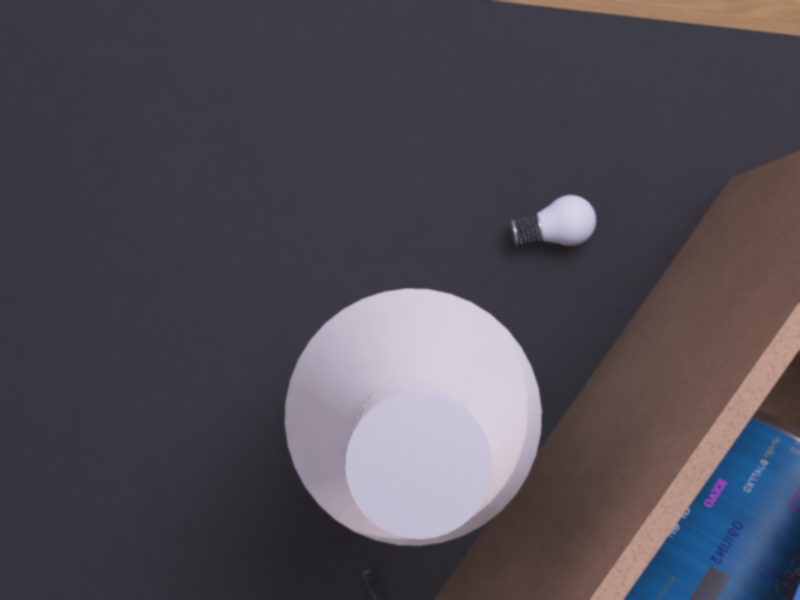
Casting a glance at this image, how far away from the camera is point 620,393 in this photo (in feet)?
1.555

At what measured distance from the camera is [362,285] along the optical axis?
556 mm

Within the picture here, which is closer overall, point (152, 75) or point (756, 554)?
point (756, 554)

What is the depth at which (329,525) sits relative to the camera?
55.5 cm

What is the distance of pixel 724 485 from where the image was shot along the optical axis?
46.3 centimetres

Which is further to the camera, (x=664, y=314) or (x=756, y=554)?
(x=664, y=314)

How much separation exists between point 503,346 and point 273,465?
8.75 inches

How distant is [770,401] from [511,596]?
0.190 m

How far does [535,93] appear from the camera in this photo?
55.7 centimetres

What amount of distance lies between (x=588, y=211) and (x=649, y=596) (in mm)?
167

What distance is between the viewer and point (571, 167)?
55.7cm

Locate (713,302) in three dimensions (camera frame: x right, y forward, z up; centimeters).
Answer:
(10.8, 43.0, -0.1)

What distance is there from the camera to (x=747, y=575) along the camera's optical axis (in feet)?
1.471

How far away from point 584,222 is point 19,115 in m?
0.254

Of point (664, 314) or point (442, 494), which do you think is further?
point (664, 314)

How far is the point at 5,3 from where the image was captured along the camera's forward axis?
21.94 inches

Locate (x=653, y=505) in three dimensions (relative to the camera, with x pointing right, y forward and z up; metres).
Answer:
(0.069, 0.338, -0.056)
